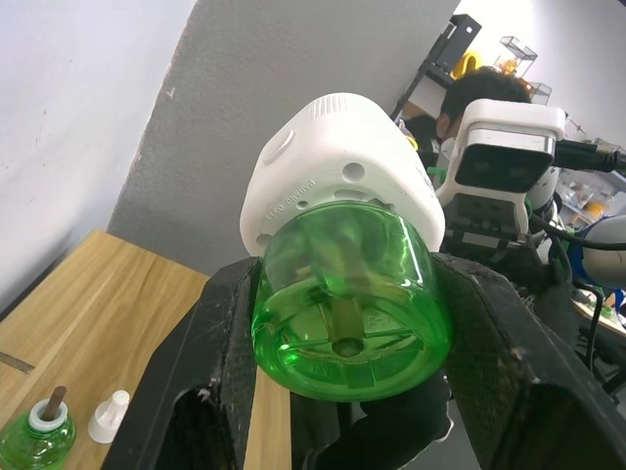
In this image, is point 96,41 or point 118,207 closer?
point 96,41

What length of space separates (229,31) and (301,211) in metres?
0.571

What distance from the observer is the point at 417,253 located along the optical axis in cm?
8.6

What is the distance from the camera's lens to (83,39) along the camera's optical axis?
301mm

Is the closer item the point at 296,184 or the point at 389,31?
the point at 296,184

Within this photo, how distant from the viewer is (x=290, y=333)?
0.082 m

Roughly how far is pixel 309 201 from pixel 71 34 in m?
0.288

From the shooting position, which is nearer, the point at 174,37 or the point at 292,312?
the point at 292,312

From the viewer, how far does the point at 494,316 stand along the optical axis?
65mm

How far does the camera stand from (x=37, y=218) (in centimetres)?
36.2

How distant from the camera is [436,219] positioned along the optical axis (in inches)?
4.10

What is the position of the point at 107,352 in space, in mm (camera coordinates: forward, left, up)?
(358, 189, -110)

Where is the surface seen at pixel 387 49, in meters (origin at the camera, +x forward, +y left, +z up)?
(0.614, -0.124, 0.296)

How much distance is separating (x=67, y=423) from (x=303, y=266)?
26.3 cm

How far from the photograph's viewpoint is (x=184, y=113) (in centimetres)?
62.5

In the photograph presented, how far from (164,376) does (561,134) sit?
7.77 inches

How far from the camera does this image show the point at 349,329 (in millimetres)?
79

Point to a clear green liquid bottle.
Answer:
(350, 305)
